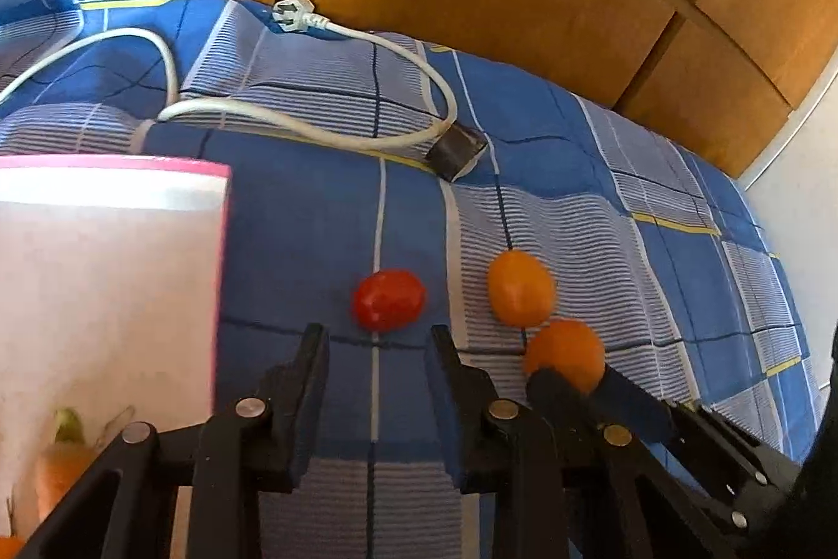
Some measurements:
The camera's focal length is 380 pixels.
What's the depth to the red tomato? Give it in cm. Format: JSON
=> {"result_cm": 15.2}
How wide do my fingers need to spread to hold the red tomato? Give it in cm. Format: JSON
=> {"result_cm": 3.0}
